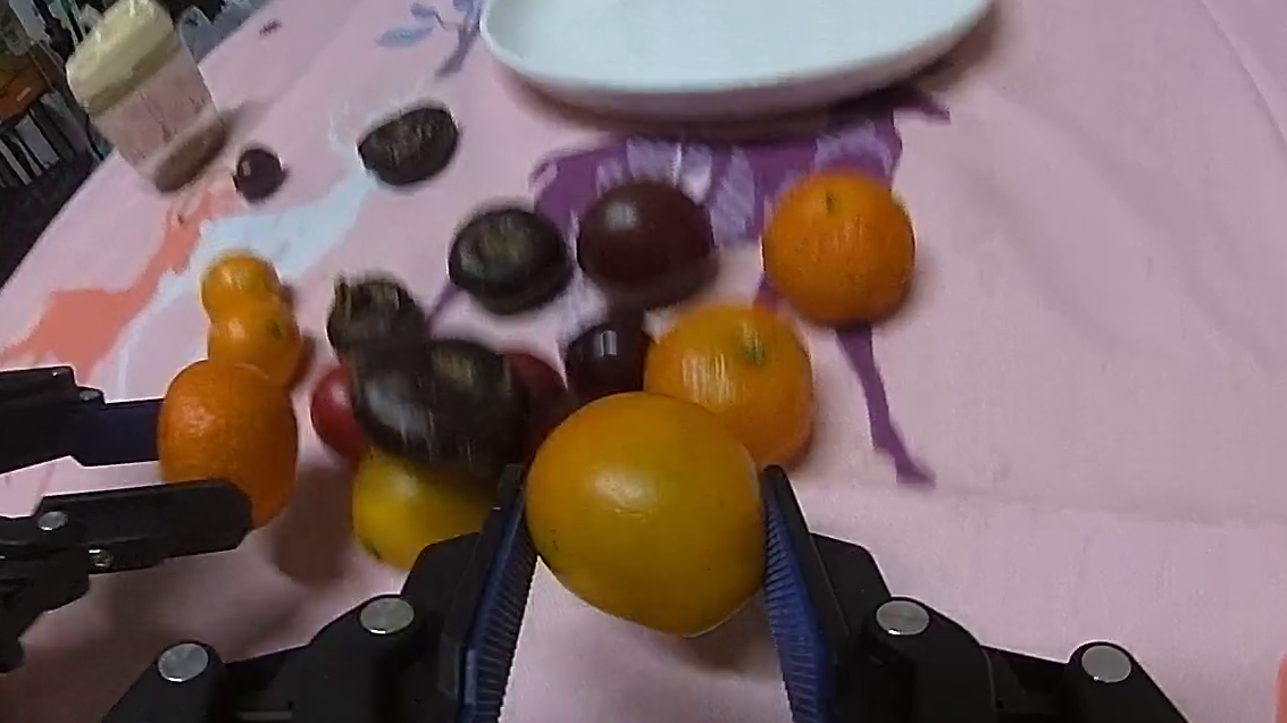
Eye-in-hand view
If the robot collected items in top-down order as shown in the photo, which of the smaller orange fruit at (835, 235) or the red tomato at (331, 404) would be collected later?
the red tomato

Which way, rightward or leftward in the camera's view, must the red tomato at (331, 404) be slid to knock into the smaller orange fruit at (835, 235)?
rightward

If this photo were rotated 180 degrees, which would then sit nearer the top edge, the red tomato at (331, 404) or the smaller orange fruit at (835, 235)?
the red tomato

